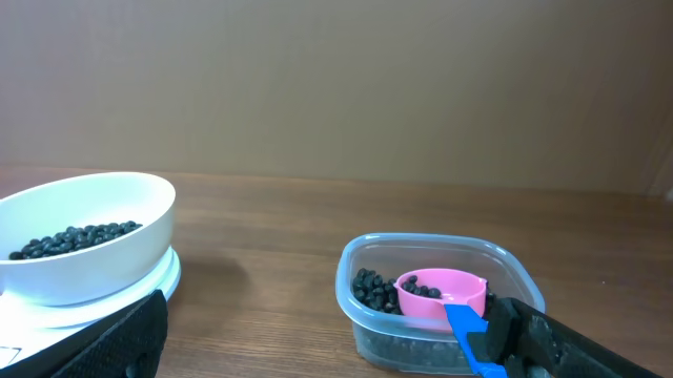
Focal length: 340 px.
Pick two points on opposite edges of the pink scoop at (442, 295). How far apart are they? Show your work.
Real size ≈ 7.0 cm
Endpoints: (399, 295), (485, 295)
Size in pixels = 485 - 399 = 86 px
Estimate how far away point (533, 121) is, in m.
0.57
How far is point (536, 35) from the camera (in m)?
0.52
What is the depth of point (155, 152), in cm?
64.5
